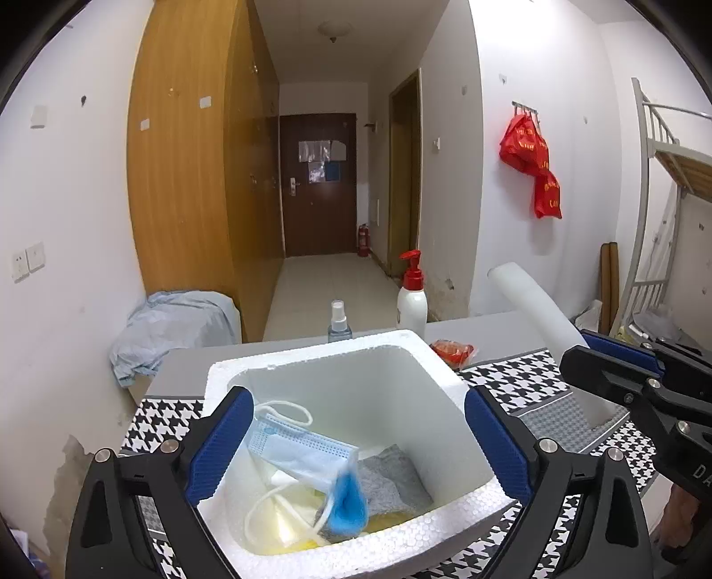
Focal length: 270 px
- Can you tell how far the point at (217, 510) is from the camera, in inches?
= 3.7
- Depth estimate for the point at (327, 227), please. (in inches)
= 146.4
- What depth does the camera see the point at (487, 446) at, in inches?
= 3.1
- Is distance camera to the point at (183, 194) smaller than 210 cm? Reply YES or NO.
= YES.
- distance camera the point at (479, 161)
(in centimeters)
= 116.4
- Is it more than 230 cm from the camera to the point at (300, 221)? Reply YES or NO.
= YES.
